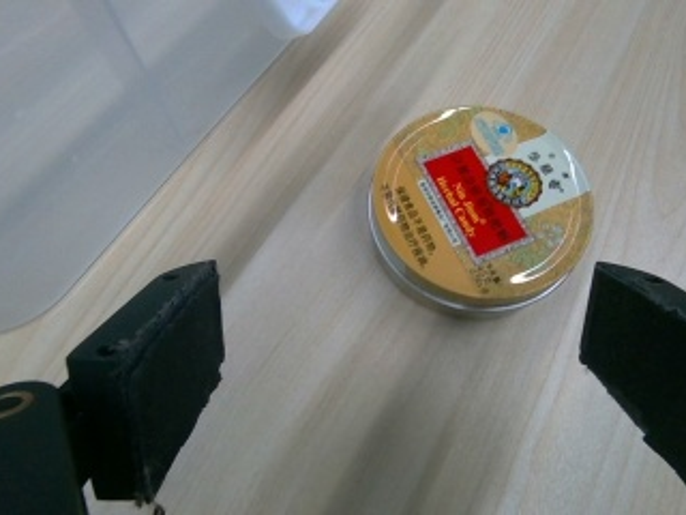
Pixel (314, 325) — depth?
roughly 6.1 in

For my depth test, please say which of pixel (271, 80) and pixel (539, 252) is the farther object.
pixel (271, 80)

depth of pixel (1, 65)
roughly 6.2 in

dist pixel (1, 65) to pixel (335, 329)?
roughly 5.5 in

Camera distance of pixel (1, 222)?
roughly 6.8 in

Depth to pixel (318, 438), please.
roughly 5.5 in

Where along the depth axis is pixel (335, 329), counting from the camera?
roughly 6.1 in

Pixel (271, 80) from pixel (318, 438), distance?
roughly 5.6 in

